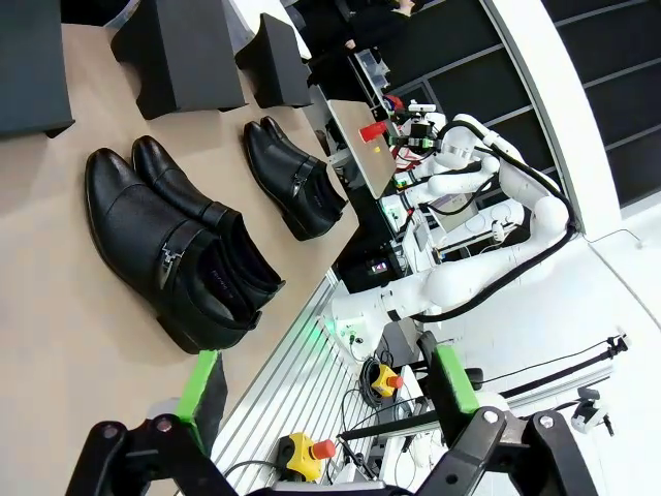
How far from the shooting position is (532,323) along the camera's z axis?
3.503 meters

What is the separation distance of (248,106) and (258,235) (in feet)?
1.112

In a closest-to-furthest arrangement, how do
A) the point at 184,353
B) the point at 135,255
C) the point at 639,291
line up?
the point at 135,255 < the point at 184,353 < the point at 639,291

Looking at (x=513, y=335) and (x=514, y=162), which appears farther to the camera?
(x=513, y=335)

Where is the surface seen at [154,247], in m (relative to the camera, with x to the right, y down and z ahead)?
(-0.180, -0.006, 0.356)

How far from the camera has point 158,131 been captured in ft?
1.650

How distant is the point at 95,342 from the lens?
0.315 m

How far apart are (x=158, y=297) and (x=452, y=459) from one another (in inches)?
13.88

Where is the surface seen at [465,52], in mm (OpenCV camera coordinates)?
(1634, -2429, 3865)

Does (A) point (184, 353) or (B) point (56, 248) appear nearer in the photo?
(B) point (56, 248)

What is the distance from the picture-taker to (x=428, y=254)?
9.186 feet

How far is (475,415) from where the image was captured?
0.336 feet

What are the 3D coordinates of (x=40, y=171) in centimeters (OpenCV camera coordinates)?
(-30.8, -8.8, 30.8)

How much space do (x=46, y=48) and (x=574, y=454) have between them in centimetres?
47.2

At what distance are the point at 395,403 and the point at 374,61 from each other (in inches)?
145.08

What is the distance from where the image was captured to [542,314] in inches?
138.82

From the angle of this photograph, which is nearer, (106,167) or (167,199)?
(106,167)

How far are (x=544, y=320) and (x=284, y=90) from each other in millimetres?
3678

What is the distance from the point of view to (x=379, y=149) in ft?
8.516

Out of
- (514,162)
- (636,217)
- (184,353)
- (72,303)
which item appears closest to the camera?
(72,303)

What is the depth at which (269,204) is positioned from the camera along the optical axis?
0.727m

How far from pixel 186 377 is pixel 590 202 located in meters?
4.986

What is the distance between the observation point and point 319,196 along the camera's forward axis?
2.512ft
